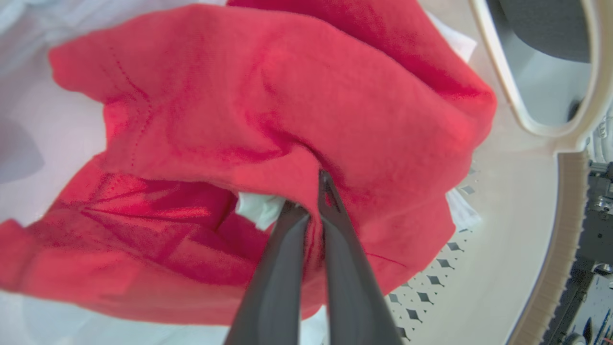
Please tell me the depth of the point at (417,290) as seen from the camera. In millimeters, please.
152 millimeters, roughly.

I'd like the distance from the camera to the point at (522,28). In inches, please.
I'd say 9.7 inches.

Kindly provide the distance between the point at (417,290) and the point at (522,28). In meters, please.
Around 0.314 meters, point to point.

